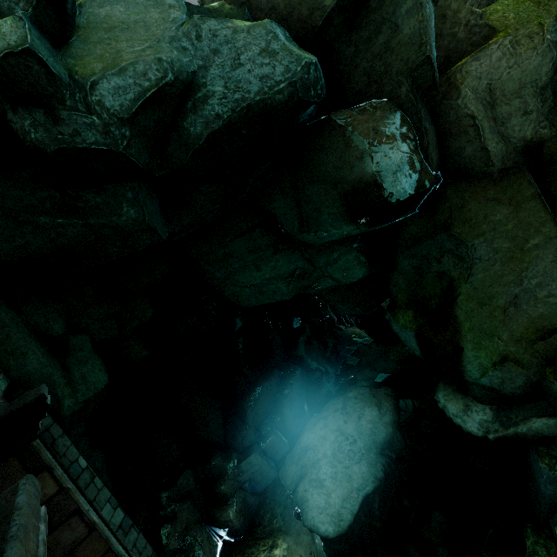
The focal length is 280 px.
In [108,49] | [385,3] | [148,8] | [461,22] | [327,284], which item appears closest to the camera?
[108,49]

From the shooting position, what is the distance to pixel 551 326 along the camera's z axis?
6812 mm

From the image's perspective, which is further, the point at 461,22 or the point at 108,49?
the point at 461,22

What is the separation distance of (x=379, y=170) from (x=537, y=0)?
18.6ft

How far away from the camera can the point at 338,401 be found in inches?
509

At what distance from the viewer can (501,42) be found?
6715mm

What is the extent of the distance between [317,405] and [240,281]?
14507 millimetres

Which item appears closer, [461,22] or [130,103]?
[130,103]

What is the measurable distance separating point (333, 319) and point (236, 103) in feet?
79.5

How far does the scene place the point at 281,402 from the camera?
1986 cm

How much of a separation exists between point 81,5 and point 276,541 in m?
20.8

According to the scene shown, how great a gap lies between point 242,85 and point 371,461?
12.3m

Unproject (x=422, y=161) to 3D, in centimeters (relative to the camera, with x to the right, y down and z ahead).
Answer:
(377, -307, 730)

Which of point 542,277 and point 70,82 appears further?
point 542,277

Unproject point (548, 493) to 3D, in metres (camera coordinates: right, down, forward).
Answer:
(6.14, 4.90, 6.33)

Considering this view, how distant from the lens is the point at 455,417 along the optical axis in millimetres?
8102

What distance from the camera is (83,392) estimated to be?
731 cm

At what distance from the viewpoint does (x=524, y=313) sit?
7.02m

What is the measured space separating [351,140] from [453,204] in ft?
11.2

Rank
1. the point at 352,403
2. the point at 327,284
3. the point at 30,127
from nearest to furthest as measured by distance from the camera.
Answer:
the point at 30,127 < the point at 327,284 < the point at 352,403

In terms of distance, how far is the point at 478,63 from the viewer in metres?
6.79

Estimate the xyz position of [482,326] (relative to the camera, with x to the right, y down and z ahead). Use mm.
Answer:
(5370, 1271, 7328)

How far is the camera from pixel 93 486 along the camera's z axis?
261 inches
